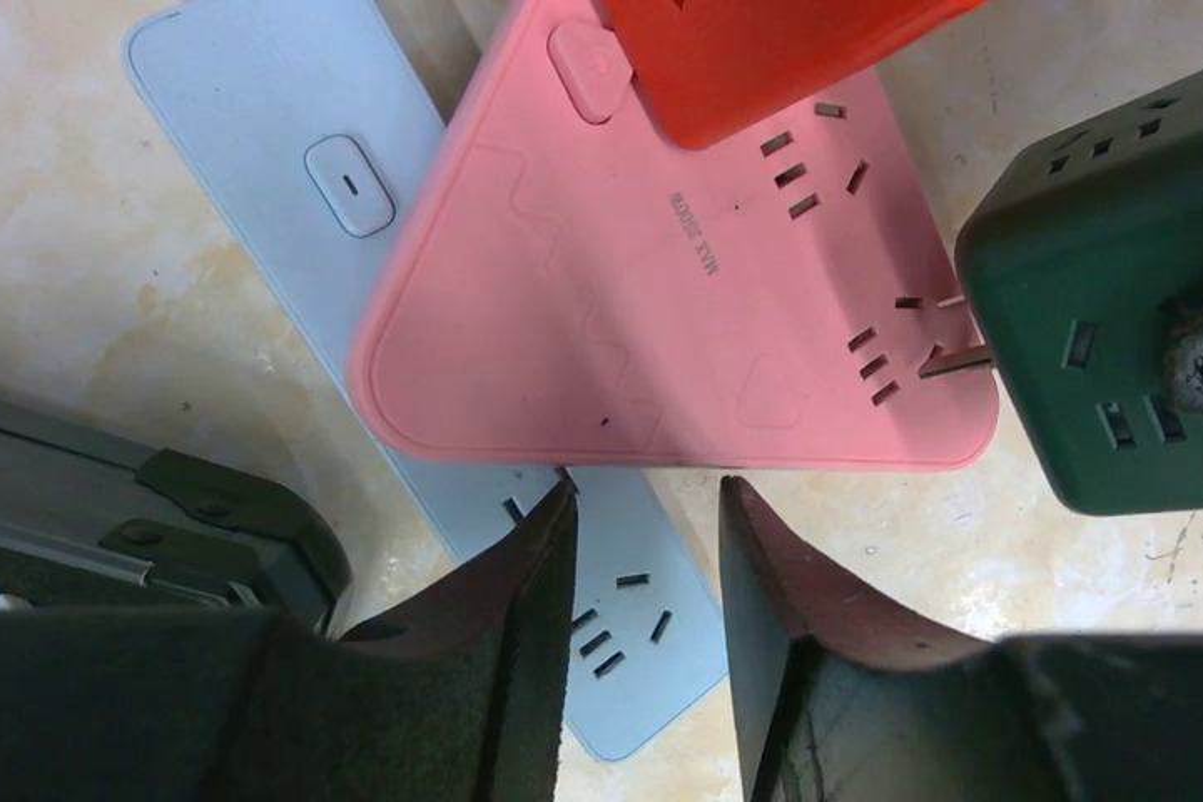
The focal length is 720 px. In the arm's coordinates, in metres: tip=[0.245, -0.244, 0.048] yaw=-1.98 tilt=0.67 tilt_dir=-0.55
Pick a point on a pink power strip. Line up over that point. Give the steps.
Pink power strip: pixel (657, 304)
Spot straight below the gripper: (648, 484)
Gap right in the picture ≈ 0.000 m
Gap up in the picture ≈ 0.041 m
Picture right, in the arm's axes = (cos(yaw), sin(yaw)) = (cos(-1.98), sin(-1.98)) = (-0.398, -0.917)
Picture up, in the arm's axes = (-sin(yaw), cos(yaw)) = (0.917, -0.398)
Move = gap right * picture right + gap up * picture up = 0.000 * (-0.398, -0.917) + 0.041 * (0.917, -0.398) = (0.038, -0.016) m
Goal = tip + move = (0.245, -0.244) + (0.038, -0.016) = (0.283, -0.260) m
Distance to move = sqrt(0.038^2 + (-0.016)^2) = 0.041 m
Lined up before moving (within 0.02 m)? 0.041 >= 0.02, so no
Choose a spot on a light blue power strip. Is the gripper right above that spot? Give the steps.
Light blue power strip: pixel (268, 76)
Spot straight below the gripper: (648, 484)
Gap right in the picture ≈ -0.067 m
Gap up in the picture ≈ 0.080 m
Picture right, in the arm's axes = (cos(yaw), sin(yaw)) = (cos(-1.98), sin(-1.98)) = (-0.398, -0.917)
Picture up, in the arm's axes = (-sin(yaw), cos(yaw)) = (0.917, -0.398)
Move = gap right * picture right + gap up * picture up = -0.067 * (-0.398, -0.917) + 0.080 * (0.917, -0.398) = (0.100, 0.030) m
Goal = tip + move = (0.245, -0.244) + (0.100, 0.030) = (0.345, -0.214) m
Distance to move = sqrt(0.100^2 + 0.030^2) = 0.104 m
Lined up (within 0.02 m)? 0.104 >= 0.02, so no
